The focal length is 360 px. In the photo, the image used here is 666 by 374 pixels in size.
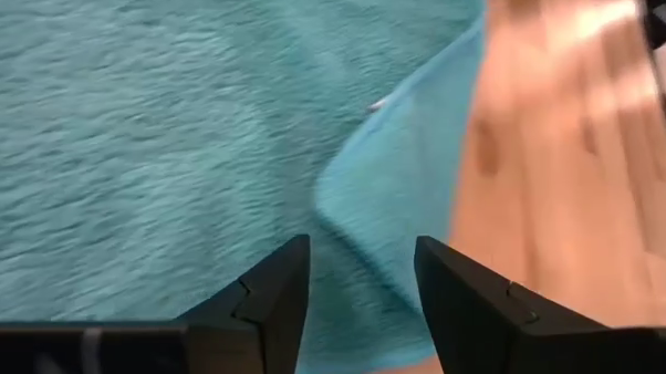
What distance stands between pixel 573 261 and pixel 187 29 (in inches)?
8.52

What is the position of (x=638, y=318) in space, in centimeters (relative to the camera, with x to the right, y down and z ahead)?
(18.4, 7.9, 21.0)

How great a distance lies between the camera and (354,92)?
14.9cm

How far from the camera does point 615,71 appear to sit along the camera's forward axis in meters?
0.30

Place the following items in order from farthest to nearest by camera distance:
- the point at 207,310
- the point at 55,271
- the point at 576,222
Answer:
the point at 576,222 > the point at 55,271 > the point at 207,310

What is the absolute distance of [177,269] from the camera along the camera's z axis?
0.322 feet

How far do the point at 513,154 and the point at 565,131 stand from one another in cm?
6.7

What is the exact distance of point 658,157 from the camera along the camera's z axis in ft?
0.98

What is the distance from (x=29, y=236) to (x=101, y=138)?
0.03 metres

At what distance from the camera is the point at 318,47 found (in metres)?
0.15

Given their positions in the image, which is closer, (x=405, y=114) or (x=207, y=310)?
(x=207, y=310)

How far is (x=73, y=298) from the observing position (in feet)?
0.28

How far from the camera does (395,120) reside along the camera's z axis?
0.507 feet

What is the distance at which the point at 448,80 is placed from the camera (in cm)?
18.3

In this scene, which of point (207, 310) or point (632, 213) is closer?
point (207, 310)

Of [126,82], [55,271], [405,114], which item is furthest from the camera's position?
[405,114]

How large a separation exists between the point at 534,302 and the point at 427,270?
0.03m

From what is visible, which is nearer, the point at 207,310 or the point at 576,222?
the point at 207,310

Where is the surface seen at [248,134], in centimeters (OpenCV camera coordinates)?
(-2.8, -1.8, 12.1)

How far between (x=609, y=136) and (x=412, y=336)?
23.9 cm

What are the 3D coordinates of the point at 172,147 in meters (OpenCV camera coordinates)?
(-0.048, -0.012, 0.107)

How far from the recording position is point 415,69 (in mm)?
172

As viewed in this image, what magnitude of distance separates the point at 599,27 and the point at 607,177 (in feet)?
0.54
